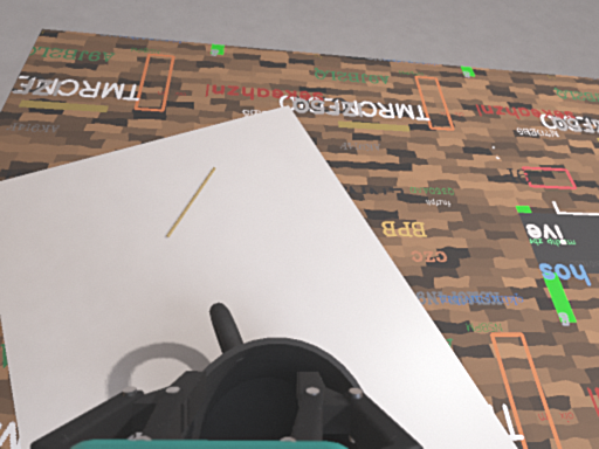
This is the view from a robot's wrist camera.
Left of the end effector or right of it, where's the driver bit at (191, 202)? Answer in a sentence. Aligning the TCP with the driver bit at (191, 202) requires a shift to the left.
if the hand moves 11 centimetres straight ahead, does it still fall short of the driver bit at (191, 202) yes
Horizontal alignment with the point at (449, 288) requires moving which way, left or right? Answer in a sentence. From the hand's current position, the point at (449, 288) is to the right.
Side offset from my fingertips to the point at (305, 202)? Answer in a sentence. Seen from the wrist camera, the point at (305, 202) is offset from the fingertips by 26 millimetres right.
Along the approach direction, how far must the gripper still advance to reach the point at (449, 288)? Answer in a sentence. Counting only the direction the gripper points, the point at (449, 288) is ahead of the jaw tips by 164 millimetres.
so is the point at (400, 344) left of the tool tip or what no
